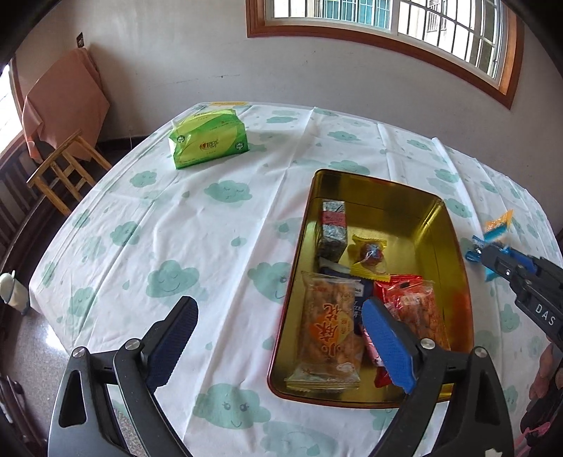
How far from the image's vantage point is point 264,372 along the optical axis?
162 mm

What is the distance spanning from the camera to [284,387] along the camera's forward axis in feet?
0.42

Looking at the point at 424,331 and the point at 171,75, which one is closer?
the point at 424,331

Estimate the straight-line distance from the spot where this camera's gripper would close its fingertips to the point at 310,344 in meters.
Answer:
0.05

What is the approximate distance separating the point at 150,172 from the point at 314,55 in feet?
3.37

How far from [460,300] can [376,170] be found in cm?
25.0

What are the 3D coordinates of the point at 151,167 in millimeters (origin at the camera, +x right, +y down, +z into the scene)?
(-248, -138, 349)

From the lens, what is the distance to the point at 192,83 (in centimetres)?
106.9

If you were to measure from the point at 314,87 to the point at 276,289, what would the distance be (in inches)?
45.45

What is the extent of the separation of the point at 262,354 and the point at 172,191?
263 millimetres

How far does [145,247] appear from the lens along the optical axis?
241 mm

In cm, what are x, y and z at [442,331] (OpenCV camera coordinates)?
(14.7, 8.4, 14.3)

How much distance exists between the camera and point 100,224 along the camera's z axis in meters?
0.27

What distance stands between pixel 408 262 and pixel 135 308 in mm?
317

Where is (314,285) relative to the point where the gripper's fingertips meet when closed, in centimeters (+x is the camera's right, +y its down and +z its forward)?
(2.8, 0.3, 4.3)

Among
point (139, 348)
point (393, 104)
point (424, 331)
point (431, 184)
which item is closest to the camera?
point (139, 348)

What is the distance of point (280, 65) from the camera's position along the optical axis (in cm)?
89.2

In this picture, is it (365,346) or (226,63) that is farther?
(226,63)

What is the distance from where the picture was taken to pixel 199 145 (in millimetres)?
316

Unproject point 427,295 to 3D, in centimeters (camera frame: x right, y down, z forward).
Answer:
(13.4, 5.1, 16.0)

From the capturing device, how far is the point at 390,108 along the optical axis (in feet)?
2.92

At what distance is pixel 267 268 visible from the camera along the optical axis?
0.736 feet

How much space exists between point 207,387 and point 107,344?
0.13m

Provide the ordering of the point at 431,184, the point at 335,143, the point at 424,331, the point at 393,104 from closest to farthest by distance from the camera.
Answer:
the point at 424,331
the point at 431,184
the point at 335,143
the point at 393,104

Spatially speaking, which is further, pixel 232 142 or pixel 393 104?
pixel 393 104

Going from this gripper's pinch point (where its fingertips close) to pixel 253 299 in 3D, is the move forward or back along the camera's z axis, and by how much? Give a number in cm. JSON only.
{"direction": "forward", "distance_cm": 7.3}

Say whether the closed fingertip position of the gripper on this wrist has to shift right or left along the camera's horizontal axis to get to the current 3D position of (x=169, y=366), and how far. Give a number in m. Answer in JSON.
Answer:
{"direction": "left", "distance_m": 0.046}
